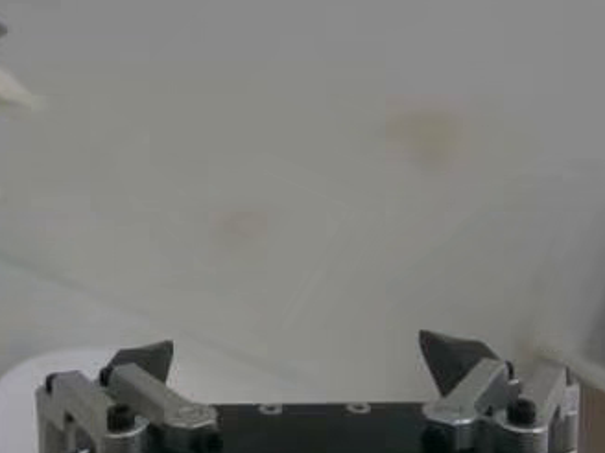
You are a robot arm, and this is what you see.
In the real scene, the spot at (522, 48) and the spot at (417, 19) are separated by 13.2 centimeters, point to point.
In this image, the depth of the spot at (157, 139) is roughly 65.1 centimeters.
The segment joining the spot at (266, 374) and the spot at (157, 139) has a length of 28.5 centimeters.
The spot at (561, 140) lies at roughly 73.8 centimeters from the camera.
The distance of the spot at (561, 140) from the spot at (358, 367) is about 36.4 centimeters.
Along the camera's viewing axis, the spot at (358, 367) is 73.9 centimeters out.
